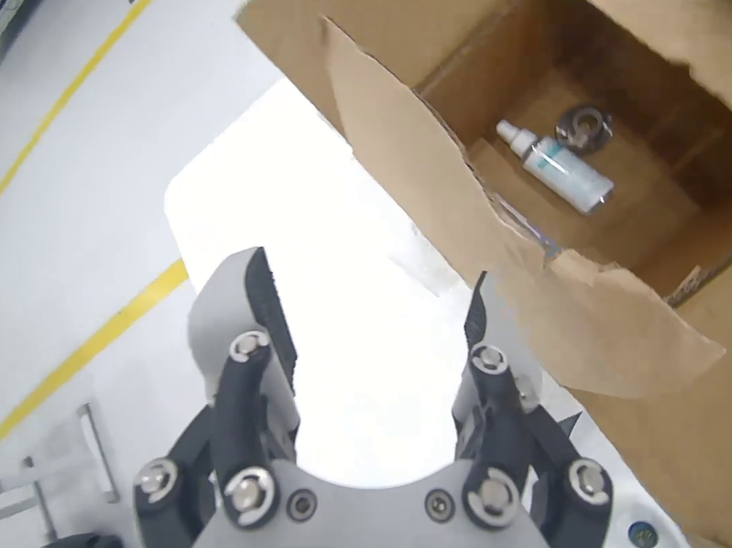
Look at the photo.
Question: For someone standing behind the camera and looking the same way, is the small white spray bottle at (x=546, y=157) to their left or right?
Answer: Right.

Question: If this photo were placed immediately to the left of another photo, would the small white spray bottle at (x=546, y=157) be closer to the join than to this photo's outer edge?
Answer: Yes.

